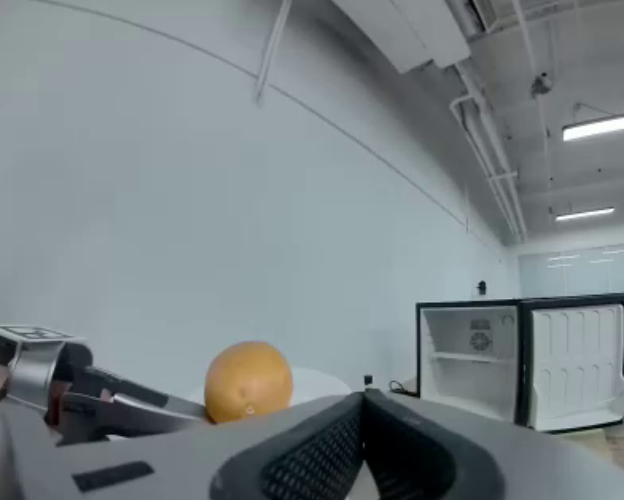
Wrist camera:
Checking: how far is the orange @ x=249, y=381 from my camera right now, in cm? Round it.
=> About 16 cm.
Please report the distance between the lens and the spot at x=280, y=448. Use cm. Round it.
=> About 6 cm.
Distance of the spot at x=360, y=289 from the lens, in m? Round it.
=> About 1.08 m.
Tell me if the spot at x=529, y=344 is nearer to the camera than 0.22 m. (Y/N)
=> N.
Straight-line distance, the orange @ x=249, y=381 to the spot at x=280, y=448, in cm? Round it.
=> About 11 cm.
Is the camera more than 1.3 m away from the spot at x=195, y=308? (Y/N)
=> N.
